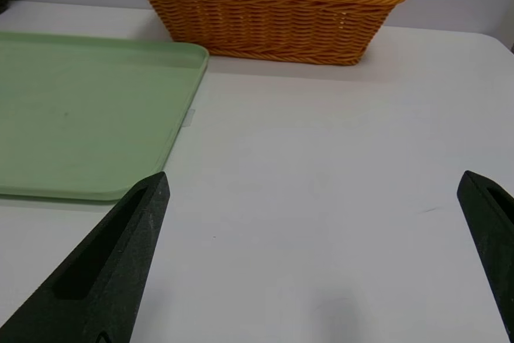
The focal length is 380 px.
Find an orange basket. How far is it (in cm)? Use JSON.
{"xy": [290, 24], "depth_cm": 41.1}
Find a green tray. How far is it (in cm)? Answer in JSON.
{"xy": [44, 115], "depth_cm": 33.2}
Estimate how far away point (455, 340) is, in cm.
19.8
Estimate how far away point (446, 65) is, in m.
0.474
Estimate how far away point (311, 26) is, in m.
0.411
